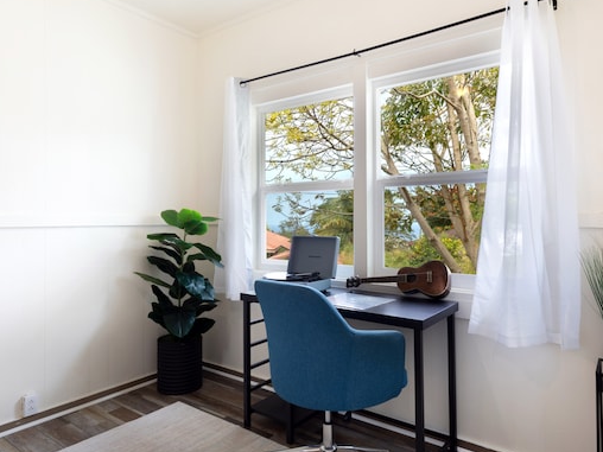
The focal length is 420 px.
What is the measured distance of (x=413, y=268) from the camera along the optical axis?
2281mm

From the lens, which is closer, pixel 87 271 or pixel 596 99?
pixel 596 99

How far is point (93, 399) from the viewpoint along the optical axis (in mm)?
2747

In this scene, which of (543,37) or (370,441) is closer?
(543,37)

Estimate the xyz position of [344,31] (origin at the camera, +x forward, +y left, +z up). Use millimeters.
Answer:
(2603, -270, 1220)

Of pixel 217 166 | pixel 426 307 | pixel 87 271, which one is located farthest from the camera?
pixel 217 166

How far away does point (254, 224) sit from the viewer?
3204mm

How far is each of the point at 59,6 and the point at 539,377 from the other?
341 cm

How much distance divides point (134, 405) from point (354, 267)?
5.41 ft

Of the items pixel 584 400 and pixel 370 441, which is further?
pixel 370 441

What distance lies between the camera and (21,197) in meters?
2.44

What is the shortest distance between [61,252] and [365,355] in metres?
2.03

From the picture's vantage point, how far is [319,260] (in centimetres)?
250

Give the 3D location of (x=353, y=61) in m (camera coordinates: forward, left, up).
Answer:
(2.57, -0.32, 1.02)

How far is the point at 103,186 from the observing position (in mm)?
2862

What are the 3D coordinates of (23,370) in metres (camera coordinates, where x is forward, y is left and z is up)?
(2.47, 1.63, -0.85)

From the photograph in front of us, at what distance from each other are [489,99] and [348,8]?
1.04 metres

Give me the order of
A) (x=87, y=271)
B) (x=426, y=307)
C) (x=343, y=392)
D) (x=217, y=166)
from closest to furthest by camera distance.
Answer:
(x=343, y=392), (x=426, y=307), (x=87, y=271), (x=217, y=166)

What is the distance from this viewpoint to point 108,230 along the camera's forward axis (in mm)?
2876

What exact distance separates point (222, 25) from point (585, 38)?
246 centimetres

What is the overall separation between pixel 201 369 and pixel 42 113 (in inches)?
77.3

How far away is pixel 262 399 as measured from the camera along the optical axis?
8.98 feet

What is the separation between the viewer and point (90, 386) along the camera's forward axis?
280 centimetres
